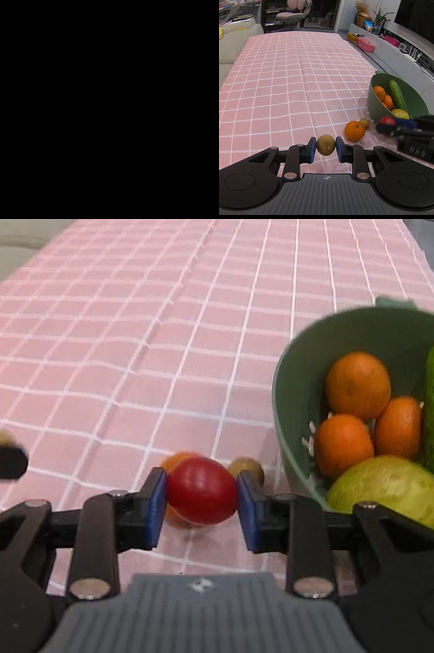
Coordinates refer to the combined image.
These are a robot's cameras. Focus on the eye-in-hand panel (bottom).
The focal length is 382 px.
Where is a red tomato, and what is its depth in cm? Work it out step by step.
Pixel: (202, 491)
Edges: (202, 455), (202, 525)
Size in the image = 525 - 455 = 70 px
Real size ~ 2.6 cm
Depth = focal length * real size / size in the image = 382 * 2.6 / 70 = 14.2 cm
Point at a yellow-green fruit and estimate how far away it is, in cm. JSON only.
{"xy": [387, 491], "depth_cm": 16.5}
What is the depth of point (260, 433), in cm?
27.9
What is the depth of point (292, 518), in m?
0.088
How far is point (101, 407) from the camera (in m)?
0.305
